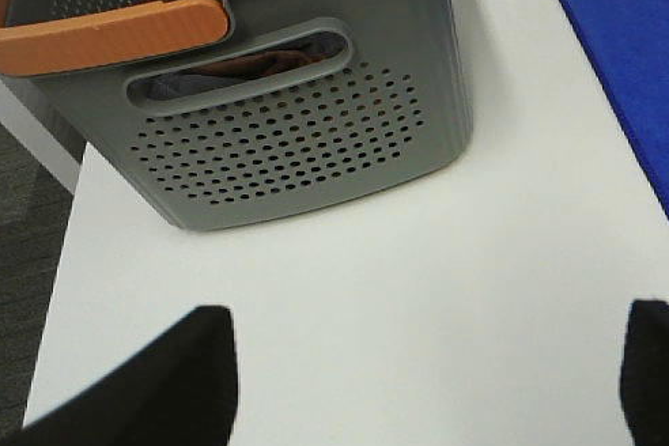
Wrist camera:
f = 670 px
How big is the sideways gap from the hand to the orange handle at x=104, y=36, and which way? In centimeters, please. 15 centimeters to the left
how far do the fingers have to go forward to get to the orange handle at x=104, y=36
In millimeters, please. approx. 220 millimeters
